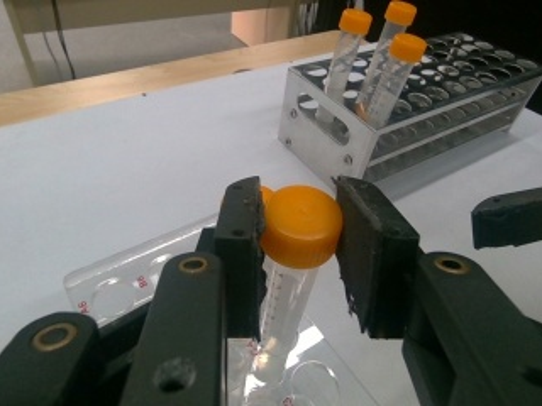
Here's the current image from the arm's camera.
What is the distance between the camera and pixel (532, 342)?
About 5.3 cm.
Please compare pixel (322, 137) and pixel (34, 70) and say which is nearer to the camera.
Pixel (322, 137).
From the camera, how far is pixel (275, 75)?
About 45.3 cm.
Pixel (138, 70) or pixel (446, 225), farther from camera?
Pixel (138, 70).
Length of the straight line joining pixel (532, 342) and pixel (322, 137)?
About 25.9 cm.
